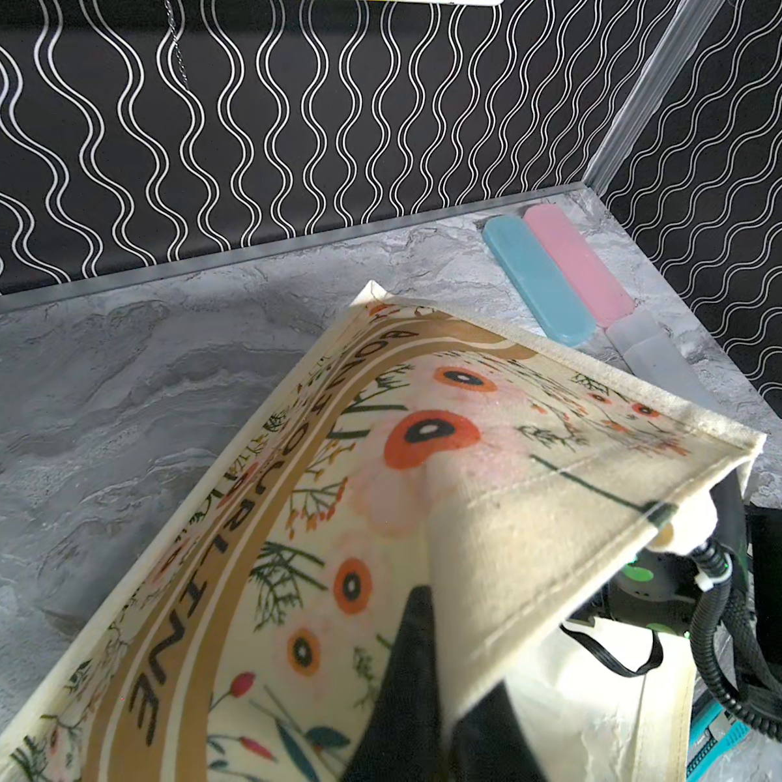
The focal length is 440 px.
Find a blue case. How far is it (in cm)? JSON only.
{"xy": [564, 318], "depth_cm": 61.2}
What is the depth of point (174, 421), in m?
0.415
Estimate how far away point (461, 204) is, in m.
0.690
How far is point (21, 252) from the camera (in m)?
0.430
